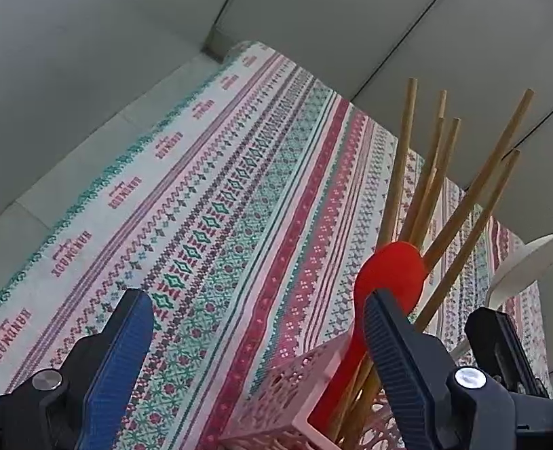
In this image, the depth of the cream spoon at column 528, row 261 is roughly 174 millimetres.
In this image, the depth of the basket at column 307, row 438 is roughly 170 millimetres.
In this image, the depth of point column 291, row 82 is roughly 527 millimetres.
